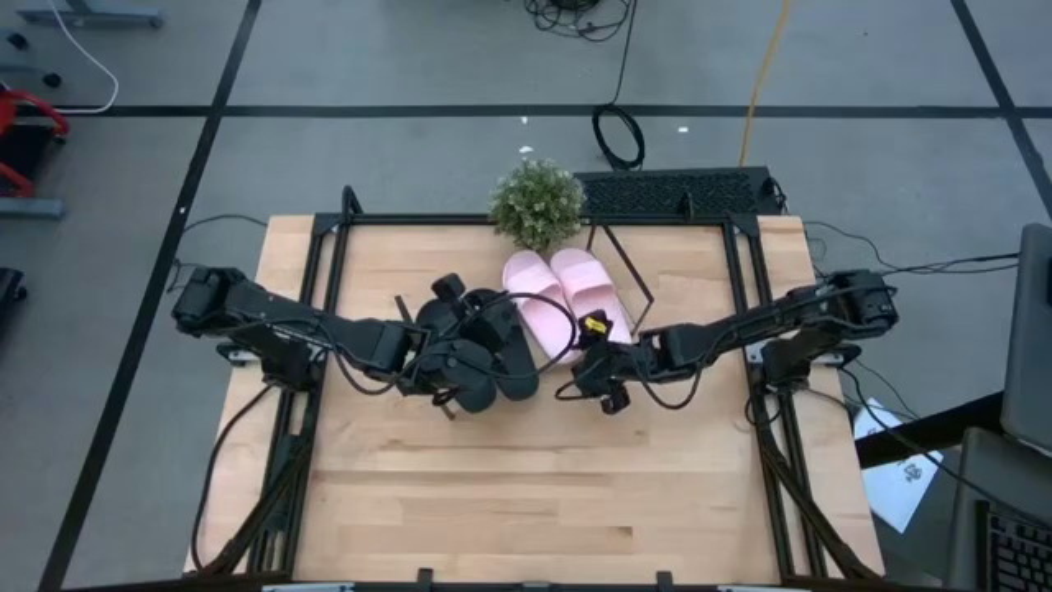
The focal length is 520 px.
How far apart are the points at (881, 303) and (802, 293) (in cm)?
9.5
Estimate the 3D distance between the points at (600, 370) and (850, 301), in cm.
34.5
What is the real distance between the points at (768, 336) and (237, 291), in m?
0.693
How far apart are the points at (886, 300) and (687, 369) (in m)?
0.265
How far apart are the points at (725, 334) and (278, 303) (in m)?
0.597
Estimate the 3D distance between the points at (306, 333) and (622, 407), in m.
0.538
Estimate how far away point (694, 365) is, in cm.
76.9
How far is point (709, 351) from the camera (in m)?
0.745
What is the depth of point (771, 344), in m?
0.902
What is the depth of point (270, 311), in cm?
64.8
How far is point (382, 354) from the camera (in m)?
0.665
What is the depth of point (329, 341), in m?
0.659
